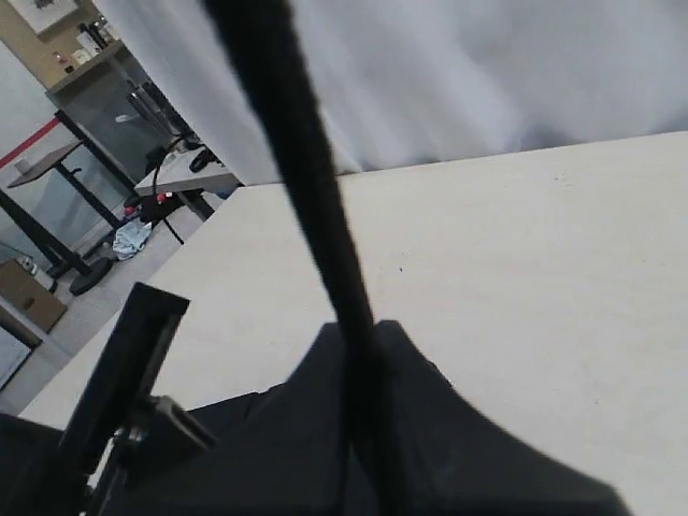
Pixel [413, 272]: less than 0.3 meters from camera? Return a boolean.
false
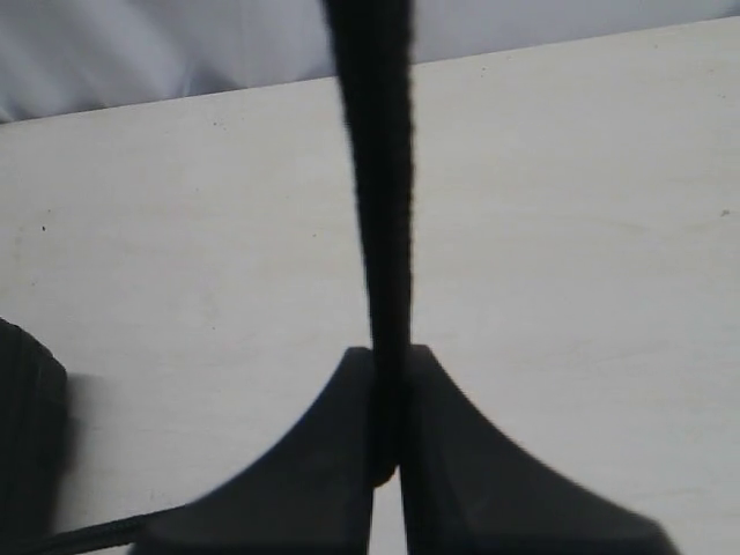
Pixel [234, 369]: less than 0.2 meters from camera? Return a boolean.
false
